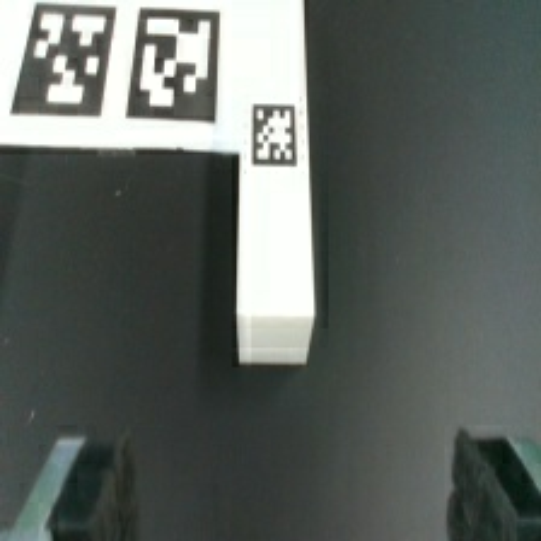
Which is at less depth: the point at 464,141 or the point at 423,365?
Answer:
point at 423,365
what is distance of the point at 489,281 to the camera
Answer in mm. Digits only.
Answer:
190
What's the distance from my viewpoint to the point at 211,356 in mm? Digits only.
Answer:
173
Tell me the distance from the viewpoint to the point at 283,419. Answer in mm. Digits only.
Answer:
166
Distance of the point at 505,397 from camera < 95mm? (Y/N)
Answer:
N.
Looking at this photo, what's the depth of the point at 44,194 in mm? Digits only.
Answer:
192
How long would a straight line from the point at 44,194 to the point at 505,397 be in mm? Digits only.
Answer:
228
What's the 3D distance the point at 283,419 to the point at 211,356 in mm? Digits only.
Answer:
36
